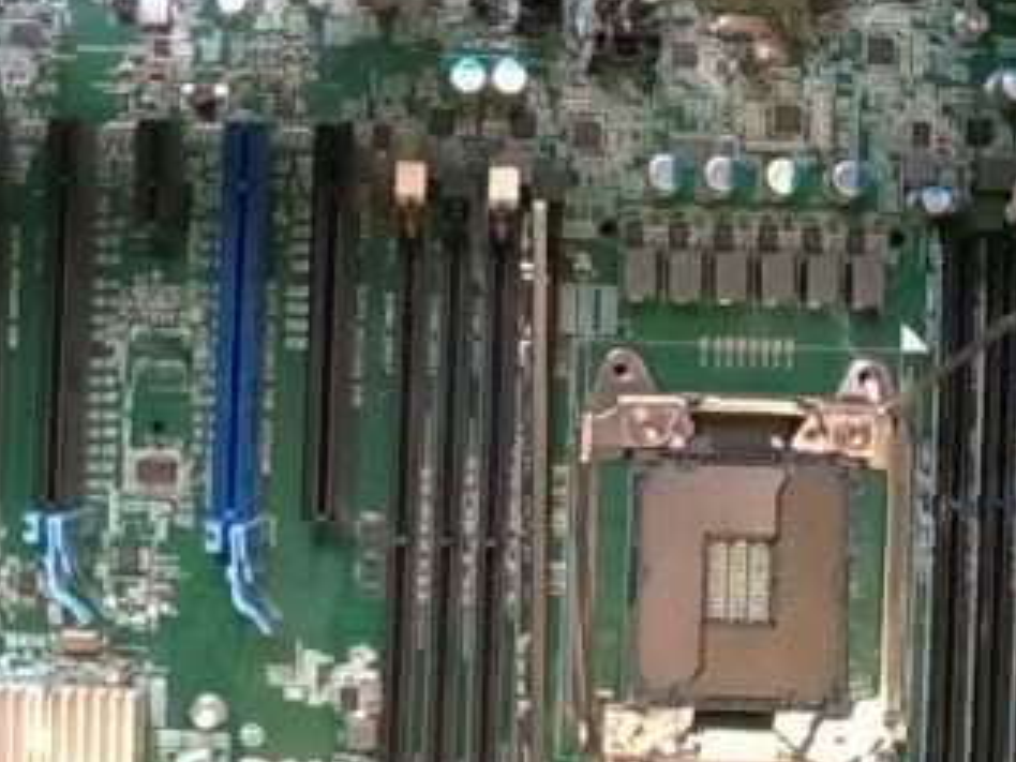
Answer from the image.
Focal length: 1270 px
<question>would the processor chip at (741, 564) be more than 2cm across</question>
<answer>yes</answer>
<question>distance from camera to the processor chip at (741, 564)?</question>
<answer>29.1cm</answer>
